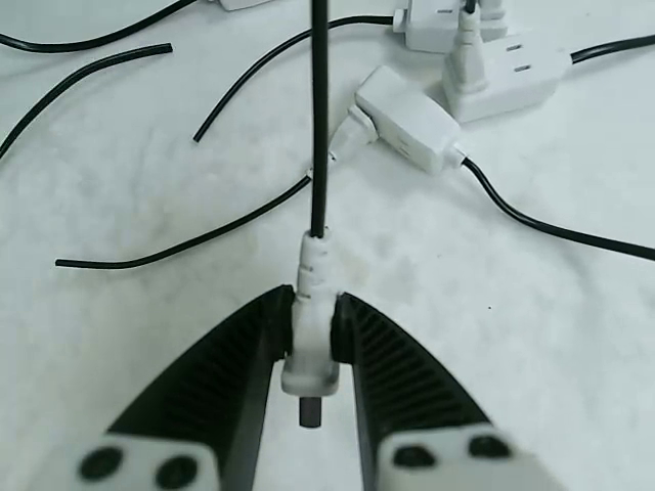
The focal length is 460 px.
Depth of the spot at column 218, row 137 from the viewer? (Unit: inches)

9.8

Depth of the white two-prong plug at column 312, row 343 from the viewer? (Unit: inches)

5.2

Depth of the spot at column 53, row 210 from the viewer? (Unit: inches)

9.9

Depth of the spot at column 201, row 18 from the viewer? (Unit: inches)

11.0

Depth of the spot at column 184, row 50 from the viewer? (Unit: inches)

10.7

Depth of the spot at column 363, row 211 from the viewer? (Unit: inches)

8.7

